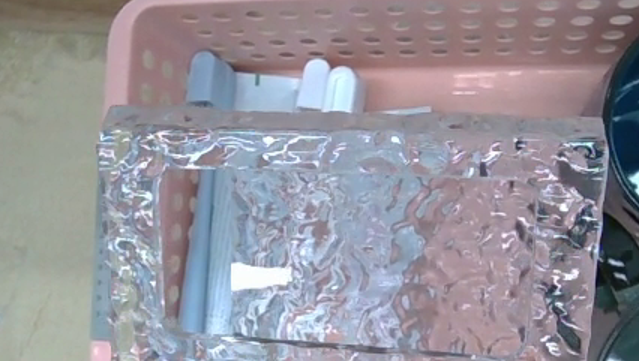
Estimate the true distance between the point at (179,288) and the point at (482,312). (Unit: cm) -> 6.1 cm
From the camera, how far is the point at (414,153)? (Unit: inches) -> 4.7 in
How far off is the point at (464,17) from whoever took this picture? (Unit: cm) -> 27.1 cm
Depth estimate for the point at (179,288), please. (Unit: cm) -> 13.2 cm
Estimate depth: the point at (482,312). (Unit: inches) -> 4.8 in
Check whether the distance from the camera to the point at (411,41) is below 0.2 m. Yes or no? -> no
